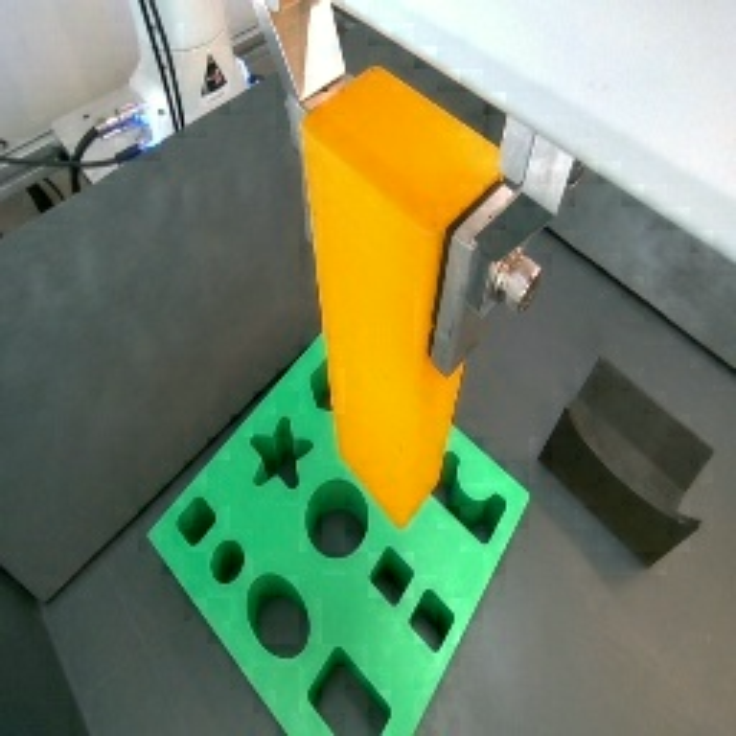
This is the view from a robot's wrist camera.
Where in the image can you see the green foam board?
x=303, y=579
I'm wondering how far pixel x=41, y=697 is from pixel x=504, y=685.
361 mm
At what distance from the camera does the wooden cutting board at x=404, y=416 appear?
no wooden cutting board visible
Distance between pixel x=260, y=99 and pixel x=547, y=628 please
424 mm
